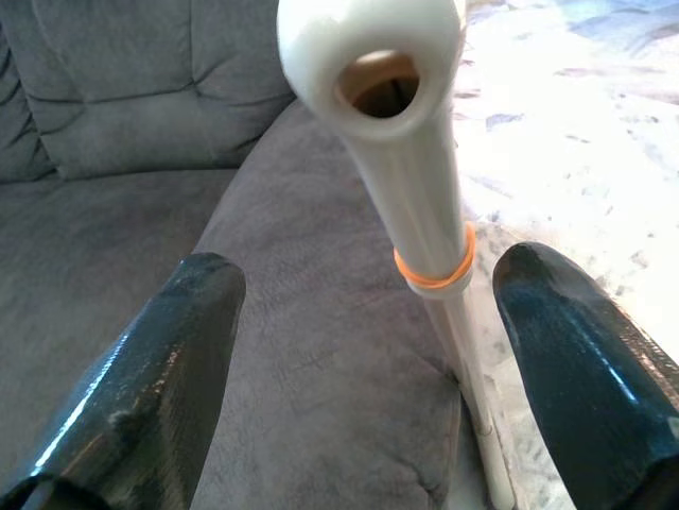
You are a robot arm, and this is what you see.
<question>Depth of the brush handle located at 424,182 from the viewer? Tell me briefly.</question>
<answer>The brush handle located at 424,182 sits about 7.3cm away.</answer>
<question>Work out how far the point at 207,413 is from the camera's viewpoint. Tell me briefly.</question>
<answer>It's 7.4cm away.</answer>
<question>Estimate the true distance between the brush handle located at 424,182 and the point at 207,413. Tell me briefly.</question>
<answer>~5.4cm</answer>
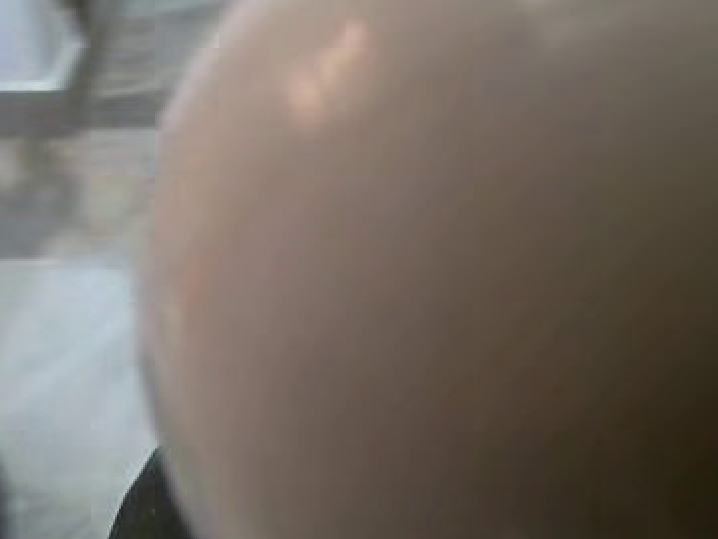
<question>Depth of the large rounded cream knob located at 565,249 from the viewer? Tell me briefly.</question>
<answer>The large rounded cream knob located at 565,249 sits about 5.5cm away.</answer>
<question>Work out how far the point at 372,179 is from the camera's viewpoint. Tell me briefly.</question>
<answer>It's 6.1cm away.</answer>
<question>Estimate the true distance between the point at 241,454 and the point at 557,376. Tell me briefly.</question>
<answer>~2.5cm</answer>
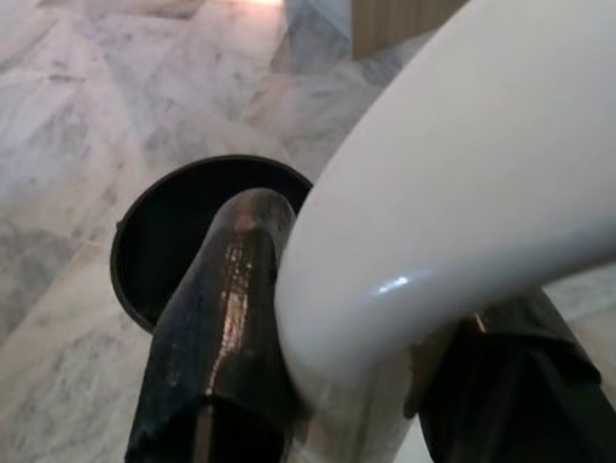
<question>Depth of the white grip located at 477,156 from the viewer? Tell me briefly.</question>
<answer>The white grip located at 477,156 sits about 6.3cm away.</answer>
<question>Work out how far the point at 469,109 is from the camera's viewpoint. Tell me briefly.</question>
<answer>It's 6.5cm away.</answer>
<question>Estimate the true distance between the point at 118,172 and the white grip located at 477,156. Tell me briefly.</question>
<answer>~112.8cm</answer>
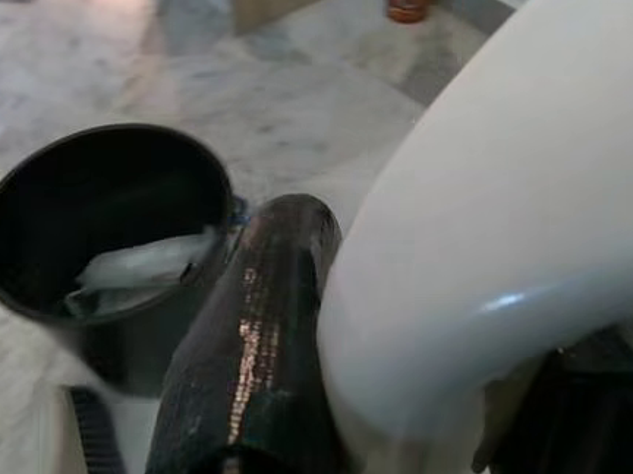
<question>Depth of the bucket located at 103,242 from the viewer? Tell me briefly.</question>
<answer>The bucket located at 103,242 sits about 86.2cm away.</answer>
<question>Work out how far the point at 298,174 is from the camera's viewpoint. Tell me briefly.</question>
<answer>It's 106.9cm away.</answer>
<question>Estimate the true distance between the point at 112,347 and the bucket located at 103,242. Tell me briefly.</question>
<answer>~22.6cm</answer>
